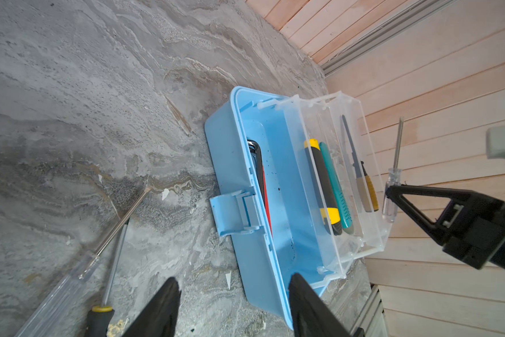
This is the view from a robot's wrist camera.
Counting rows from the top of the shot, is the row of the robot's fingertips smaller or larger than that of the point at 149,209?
larger

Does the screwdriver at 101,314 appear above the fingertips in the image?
no

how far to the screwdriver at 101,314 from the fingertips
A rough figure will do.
about 0.13 m

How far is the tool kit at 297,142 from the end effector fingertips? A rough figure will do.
about 0.22 m

